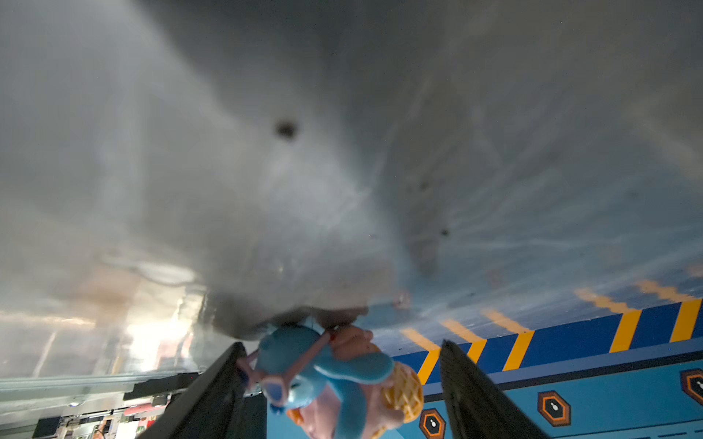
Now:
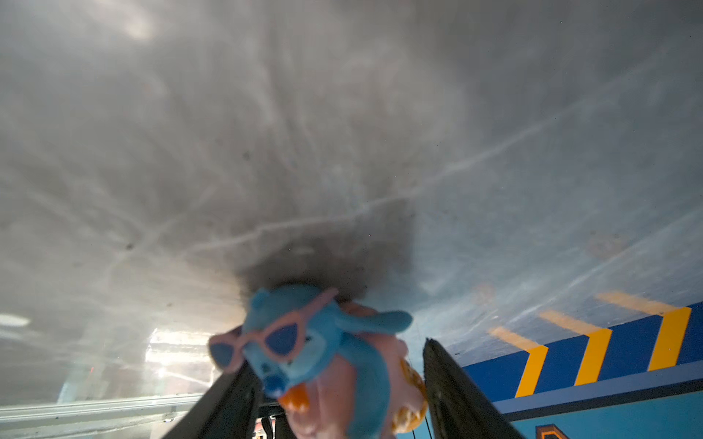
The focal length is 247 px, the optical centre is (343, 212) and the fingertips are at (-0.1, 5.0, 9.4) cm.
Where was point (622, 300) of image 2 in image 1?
[502, 321]
